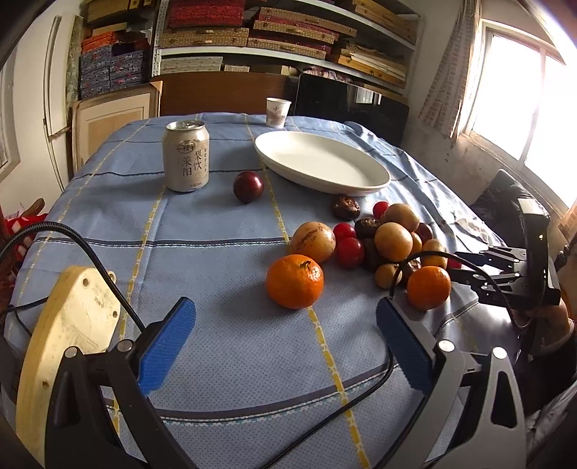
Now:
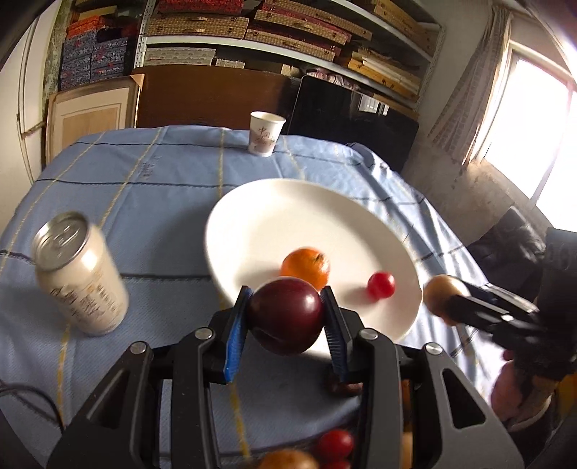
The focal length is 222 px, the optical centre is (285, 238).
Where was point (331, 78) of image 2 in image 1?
[325, 74]
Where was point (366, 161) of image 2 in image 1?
[357, 132]
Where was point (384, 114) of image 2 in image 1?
[378, 103]
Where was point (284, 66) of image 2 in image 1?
[283, 67]
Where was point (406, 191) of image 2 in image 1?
[388, 148]
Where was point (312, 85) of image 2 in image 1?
[310, 81]
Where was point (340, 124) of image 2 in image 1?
[337, 113]
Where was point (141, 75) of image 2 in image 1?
[160, 82]
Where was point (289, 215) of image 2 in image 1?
[300, 150]
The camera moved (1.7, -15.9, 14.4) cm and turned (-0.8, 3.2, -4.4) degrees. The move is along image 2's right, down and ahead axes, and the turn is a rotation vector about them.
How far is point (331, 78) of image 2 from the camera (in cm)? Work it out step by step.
In image 1: (325, 74)
Lens distortion: too large to triangulate
Depth ≈ 108.8 cm
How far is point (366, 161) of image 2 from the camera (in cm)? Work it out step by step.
In image 1: (357, 132)
Lens distortion: too large to triangulate
Depth ≈ 59.4 cm
